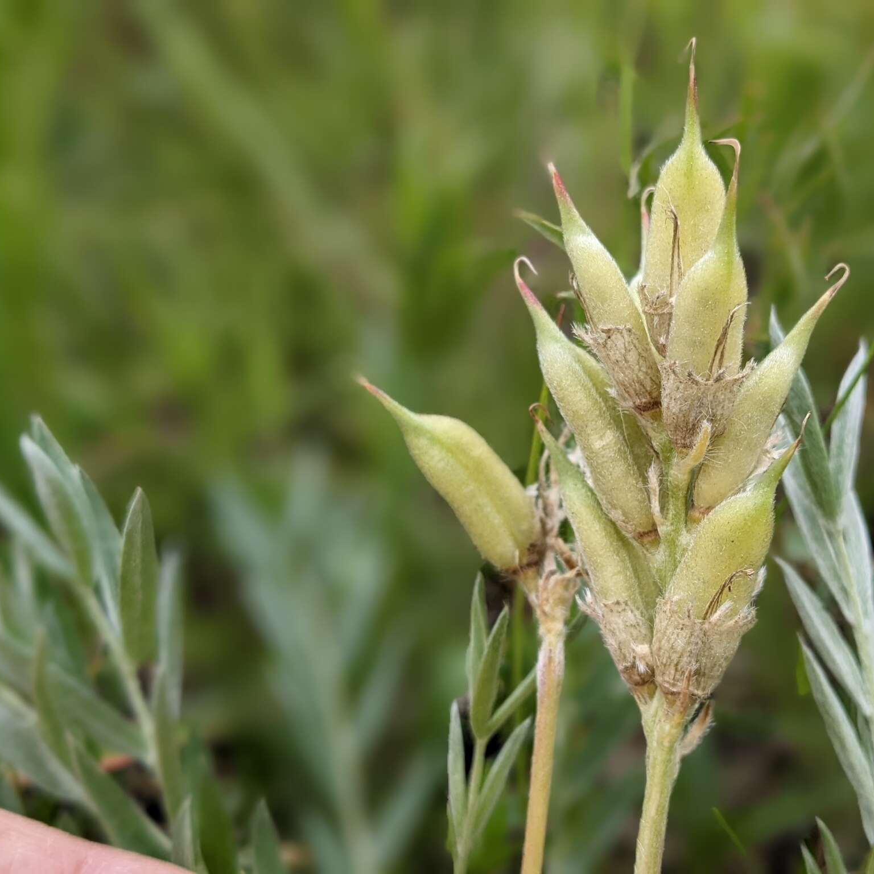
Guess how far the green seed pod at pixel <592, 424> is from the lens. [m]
0.113 m
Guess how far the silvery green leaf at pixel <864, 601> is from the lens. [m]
0.127 m
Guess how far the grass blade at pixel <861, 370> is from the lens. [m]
0.124 m
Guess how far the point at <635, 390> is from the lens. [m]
0.112 m
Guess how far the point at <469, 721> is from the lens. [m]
0.124 m
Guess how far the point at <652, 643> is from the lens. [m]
0.110 m
